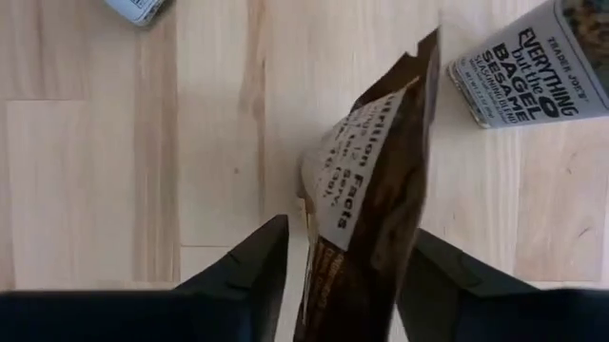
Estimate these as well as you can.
Sideways distance, fingertips to the small brown crinkled packet? (Unit: m) Use signs: + is right. 0.002
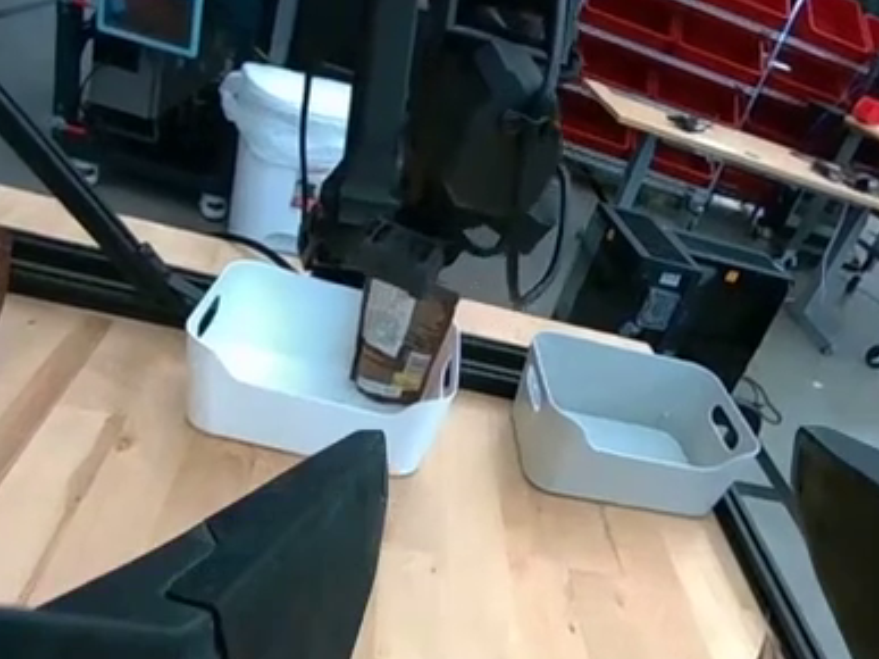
Sideways distance, fingertips to the white tray at (278, 398)? (Unit: m) Use signs: + is right. -0.170
